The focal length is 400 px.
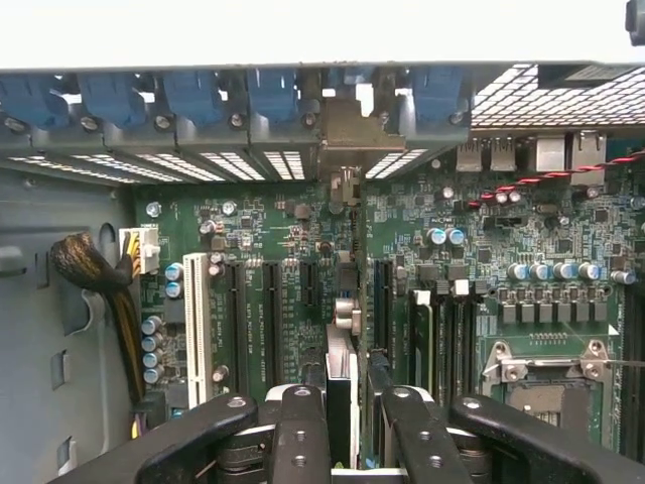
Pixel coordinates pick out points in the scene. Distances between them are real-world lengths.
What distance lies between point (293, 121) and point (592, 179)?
0.532 ft

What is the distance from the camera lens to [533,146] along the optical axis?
195mm

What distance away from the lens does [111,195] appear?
0.206 metres

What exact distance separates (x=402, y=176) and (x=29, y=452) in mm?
205

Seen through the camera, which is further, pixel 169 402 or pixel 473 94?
pixel 169 402

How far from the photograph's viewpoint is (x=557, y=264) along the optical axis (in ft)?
0.725

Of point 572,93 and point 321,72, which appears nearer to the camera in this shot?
point 321,72

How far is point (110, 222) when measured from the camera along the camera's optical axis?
20.4cm

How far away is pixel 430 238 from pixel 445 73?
131 mm

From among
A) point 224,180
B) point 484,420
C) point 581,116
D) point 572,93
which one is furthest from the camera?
point 224,180

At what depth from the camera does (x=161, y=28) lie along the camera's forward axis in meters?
0.068

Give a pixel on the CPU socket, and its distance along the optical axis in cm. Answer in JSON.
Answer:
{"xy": [543, 372], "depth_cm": 22.6}

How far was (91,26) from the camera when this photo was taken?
0.067 metres

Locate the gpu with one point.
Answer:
[342, 348]

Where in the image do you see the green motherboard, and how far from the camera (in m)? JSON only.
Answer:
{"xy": [485, 242], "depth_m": 0.222}

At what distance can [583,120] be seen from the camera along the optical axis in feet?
0.580

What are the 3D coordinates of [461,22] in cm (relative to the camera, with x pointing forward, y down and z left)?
(6.9, -3.9, -2.4)

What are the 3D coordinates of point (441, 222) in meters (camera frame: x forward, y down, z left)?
(0.221, -0.014, -0.067)

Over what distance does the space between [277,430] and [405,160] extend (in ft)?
0.342

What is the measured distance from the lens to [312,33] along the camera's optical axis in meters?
0.068
